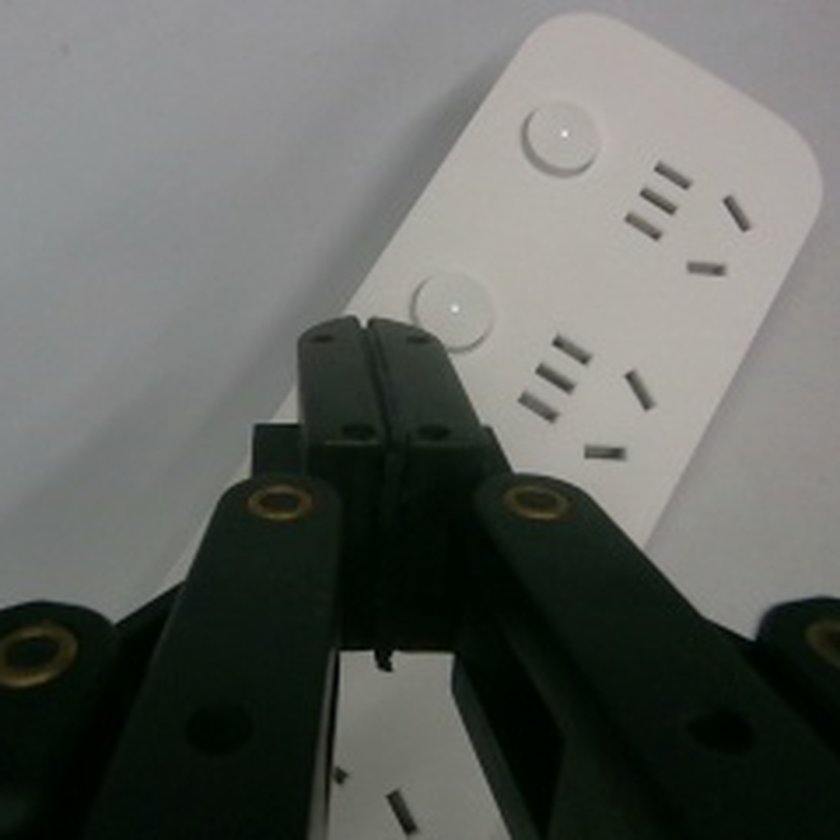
Swinging the camera right or left: which one points it more away from the power strip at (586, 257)? Left.
Would cropping away the left half of the photo leave the power strip in it? Yes.
